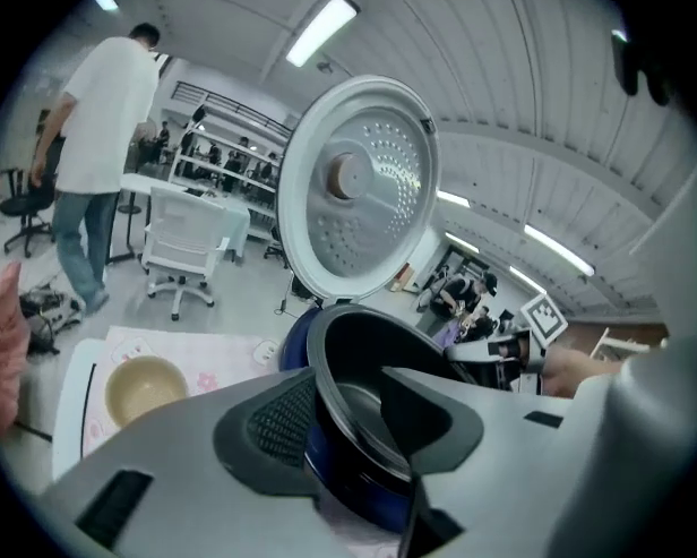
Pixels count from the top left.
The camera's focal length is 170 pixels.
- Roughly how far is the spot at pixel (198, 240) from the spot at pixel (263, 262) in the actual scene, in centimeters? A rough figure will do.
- 156 centimeters
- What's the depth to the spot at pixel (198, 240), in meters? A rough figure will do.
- 0.83 meters
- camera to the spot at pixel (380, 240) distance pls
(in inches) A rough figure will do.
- 10 inches
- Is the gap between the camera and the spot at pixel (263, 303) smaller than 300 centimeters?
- yes
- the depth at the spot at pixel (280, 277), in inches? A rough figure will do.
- 88 inches
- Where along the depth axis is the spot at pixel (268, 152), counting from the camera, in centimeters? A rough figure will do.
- 249 centimeters
